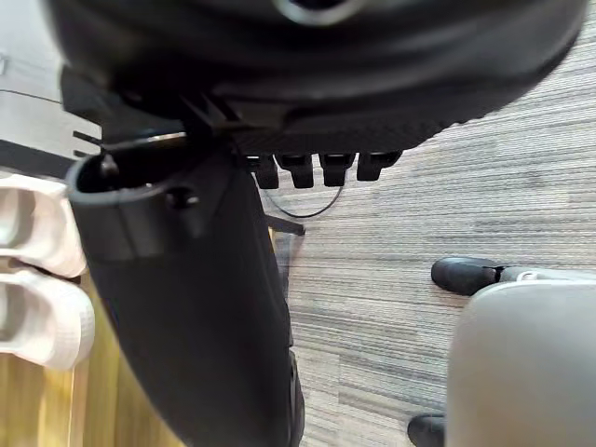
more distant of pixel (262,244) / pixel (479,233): pixel (479,233)
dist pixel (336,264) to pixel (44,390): 20 inches
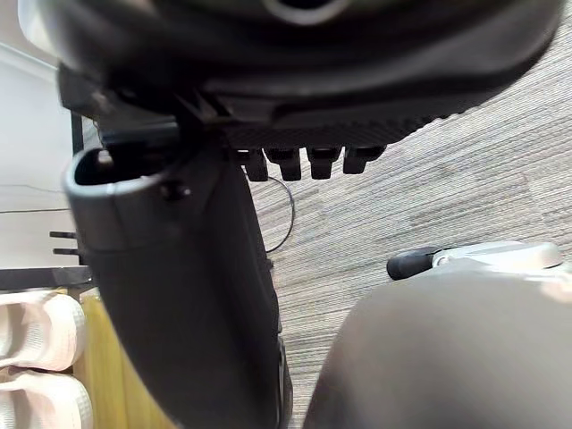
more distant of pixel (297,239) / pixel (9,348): pixel (297,239)
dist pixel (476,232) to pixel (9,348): 30 inches
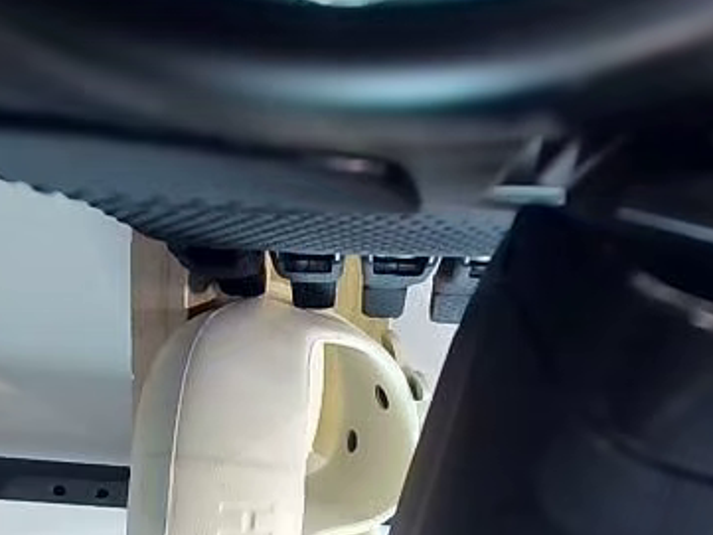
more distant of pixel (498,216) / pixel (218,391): pixel (218,391)
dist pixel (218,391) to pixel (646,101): 3 inches
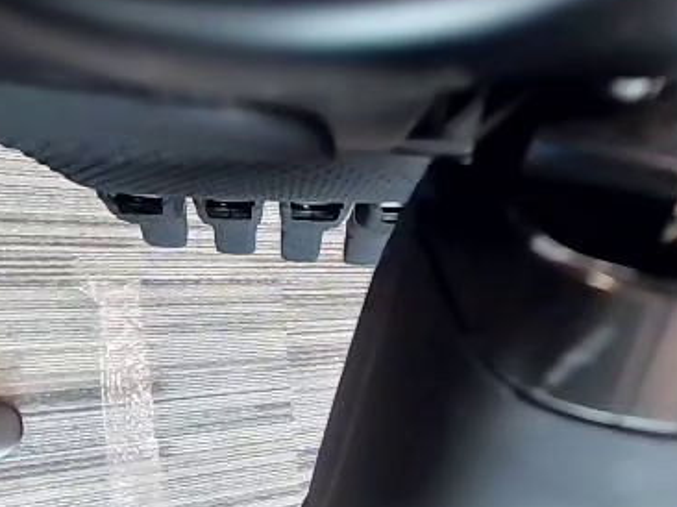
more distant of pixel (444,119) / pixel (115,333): pixel (115,333)
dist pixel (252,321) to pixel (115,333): 6 inches
